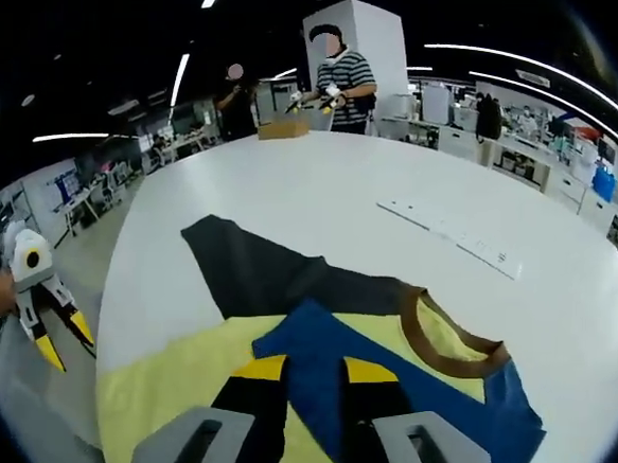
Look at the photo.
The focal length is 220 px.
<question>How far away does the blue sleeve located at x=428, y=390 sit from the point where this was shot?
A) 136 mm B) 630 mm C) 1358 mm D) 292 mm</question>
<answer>A) 136 mm</answer>
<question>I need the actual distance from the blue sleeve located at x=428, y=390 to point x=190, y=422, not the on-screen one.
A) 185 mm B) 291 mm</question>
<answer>A) 185 mm</answer>
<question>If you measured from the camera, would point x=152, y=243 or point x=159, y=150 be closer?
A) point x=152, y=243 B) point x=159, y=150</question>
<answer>A) point x=152, y=243</answer>
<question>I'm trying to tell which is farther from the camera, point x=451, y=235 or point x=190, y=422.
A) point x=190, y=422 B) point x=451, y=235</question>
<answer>B) point x=451, y=235</answer>
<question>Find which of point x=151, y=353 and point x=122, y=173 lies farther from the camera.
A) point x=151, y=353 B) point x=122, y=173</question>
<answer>B) point x=122, y=173</answer>
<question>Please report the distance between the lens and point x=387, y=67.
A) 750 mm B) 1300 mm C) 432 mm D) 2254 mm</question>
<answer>D) 2254 mm</answer>
